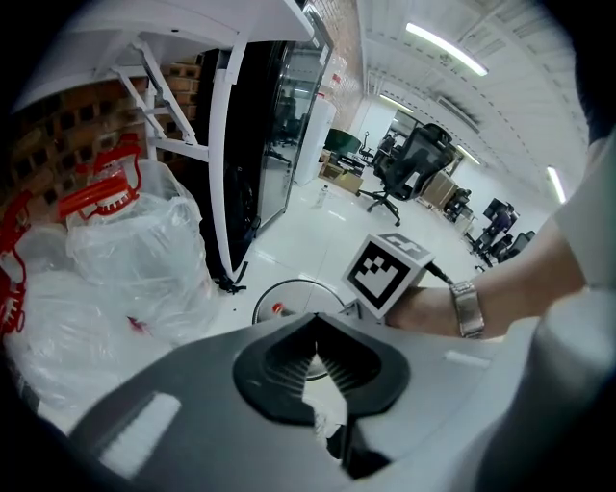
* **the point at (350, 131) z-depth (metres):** 4.139
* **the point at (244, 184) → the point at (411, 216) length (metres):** 2.508
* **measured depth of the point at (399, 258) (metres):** 0.122
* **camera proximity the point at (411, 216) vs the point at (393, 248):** point at (393, 248)
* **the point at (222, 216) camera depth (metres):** 0.345
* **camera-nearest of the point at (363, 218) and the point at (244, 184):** point at (244, 184)
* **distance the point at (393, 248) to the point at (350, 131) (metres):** 5.710
